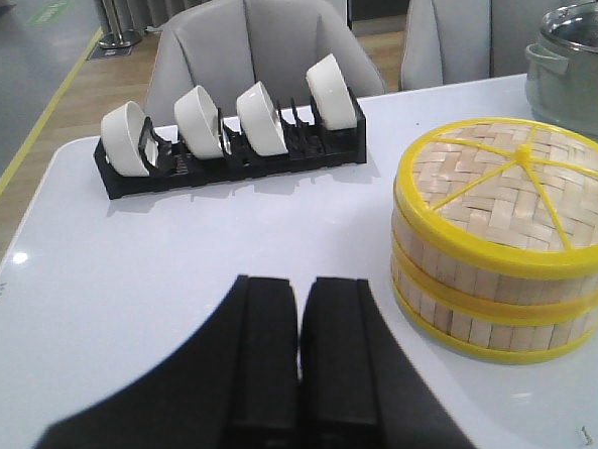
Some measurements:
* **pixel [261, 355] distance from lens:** 9 centimeters
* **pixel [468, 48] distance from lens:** 108 centimeters
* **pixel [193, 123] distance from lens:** 71 centimeters
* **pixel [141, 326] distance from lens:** 55 centimeters
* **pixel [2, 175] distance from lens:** 241 centimeters
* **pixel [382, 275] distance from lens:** 58 centimeters
